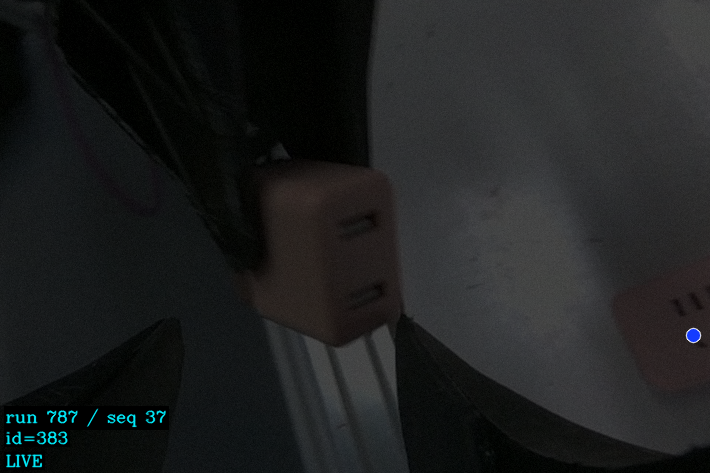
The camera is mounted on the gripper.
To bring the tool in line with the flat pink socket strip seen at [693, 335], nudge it right.
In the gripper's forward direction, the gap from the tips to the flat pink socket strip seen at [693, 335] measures 41 millimeters.
